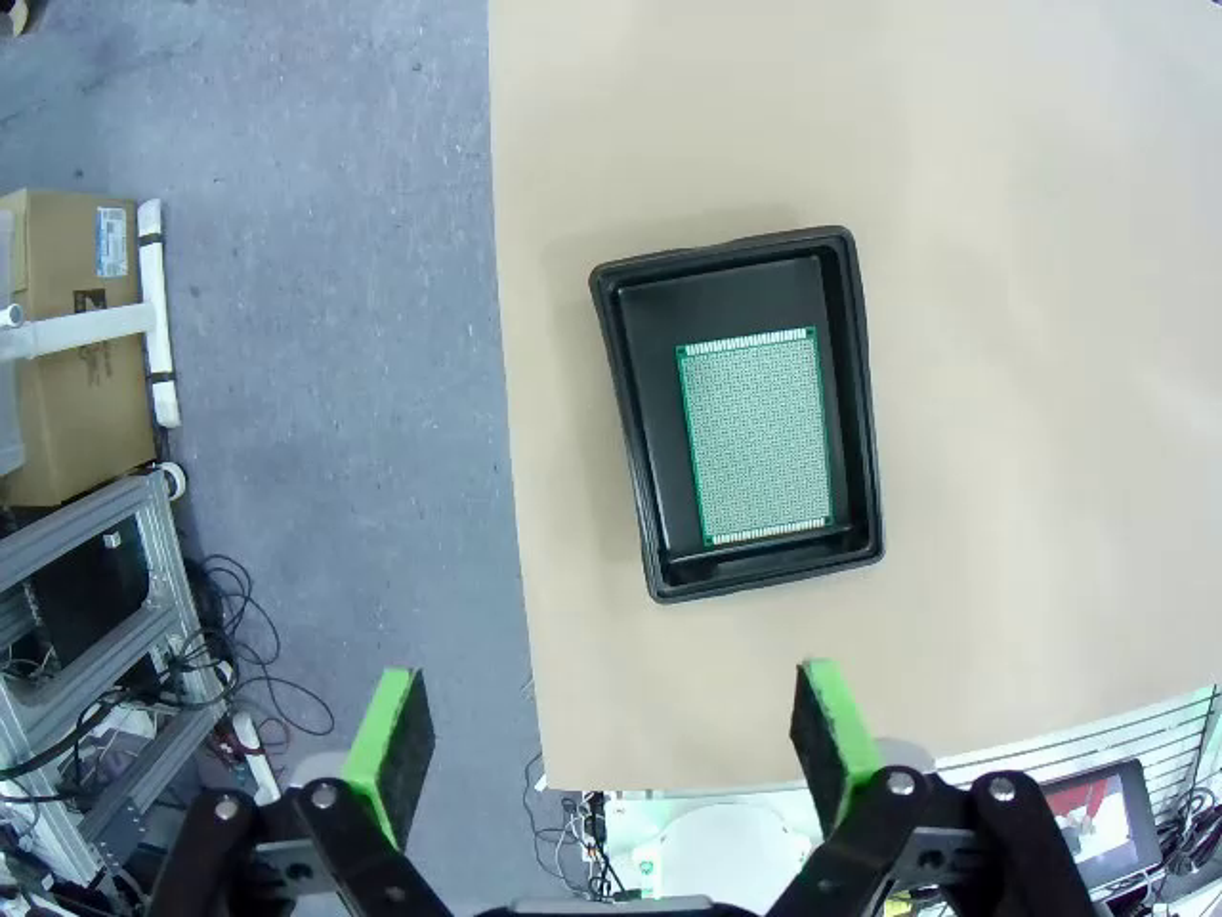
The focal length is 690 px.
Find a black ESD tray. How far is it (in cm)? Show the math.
Location: (778, 281)
Opposite edges: (625, 435), (869, 390)
Apparent size = √((869 - 625)² + (435 - 390)²) = 248 px
True size ≈ 13.3 cm
Distance from the camera = focal length · true size / apparent size = 690 · 13.3 / 248 = 37.0 cm
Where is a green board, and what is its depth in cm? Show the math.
Location: (753, 390)
Opposite edges: (745, 338), (773, 536)
Apparent size = √((773 - 745)² + (536 - 338)²) = 200 px
True size ≈ 11.9 cm
Distance from the camera = focal length · true size / apparent size = 690 · 11.9 / 200 = 41.1 cm
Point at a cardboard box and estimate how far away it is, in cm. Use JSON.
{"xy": [86, 425], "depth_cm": 107.3}
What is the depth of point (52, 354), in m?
0.961
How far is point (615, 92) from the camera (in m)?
0.337
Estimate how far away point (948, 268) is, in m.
0.358
